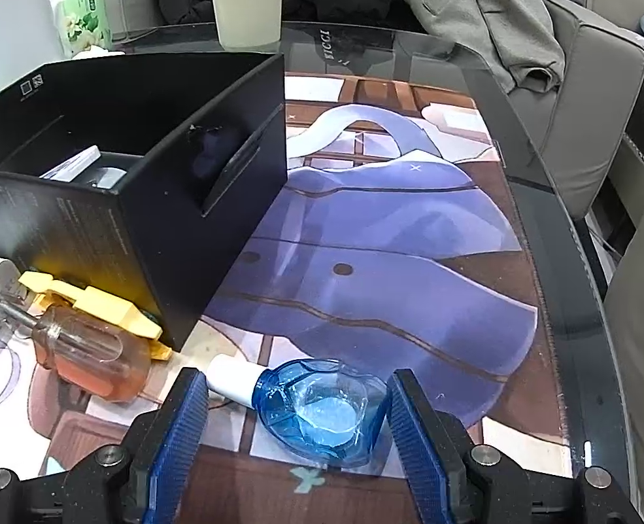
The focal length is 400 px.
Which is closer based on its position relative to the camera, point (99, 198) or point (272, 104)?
point (99, 198)

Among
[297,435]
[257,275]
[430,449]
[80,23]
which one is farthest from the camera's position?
[80,23]

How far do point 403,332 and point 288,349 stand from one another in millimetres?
44

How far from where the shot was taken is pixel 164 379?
132mm

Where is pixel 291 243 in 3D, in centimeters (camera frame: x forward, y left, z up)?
(18.3, 1.4, 0.9)

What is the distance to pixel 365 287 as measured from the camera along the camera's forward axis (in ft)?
0.545

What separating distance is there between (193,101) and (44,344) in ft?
0.468

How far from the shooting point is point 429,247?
18.5 centimetres

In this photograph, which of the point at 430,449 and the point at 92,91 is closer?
the point at 430,449

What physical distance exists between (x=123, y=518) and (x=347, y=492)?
0.072 meters

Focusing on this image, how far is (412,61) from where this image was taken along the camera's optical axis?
0.397 meters

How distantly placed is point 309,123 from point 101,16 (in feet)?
1.296

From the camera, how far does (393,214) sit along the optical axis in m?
0.201

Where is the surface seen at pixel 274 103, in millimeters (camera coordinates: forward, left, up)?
(171, 21, 72)

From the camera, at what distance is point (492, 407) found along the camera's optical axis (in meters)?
0.129

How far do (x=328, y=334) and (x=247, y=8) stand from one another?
0.369 metres

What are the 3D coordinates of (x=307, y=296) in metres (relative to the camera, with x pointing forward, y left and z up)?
(0.162, 0.006, -0.014)

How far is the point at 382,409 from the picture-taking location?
0.106 m

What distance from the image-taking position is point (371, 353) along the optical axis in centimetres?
14.4

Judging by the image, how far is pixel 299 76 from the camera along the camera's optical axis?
337mm

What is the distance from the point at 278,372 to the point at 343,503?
46mm

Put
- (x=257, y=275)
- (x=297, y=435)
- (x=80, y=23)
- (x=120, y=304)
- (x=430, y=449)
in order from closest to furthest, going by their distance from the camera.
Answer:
(x=430, y=449) < (x=297, y=435) < (x=120, y=304) < (x=257, y=275) < (x=80, y=23)

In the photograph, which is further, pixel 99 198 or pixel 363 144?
pixel 363 144
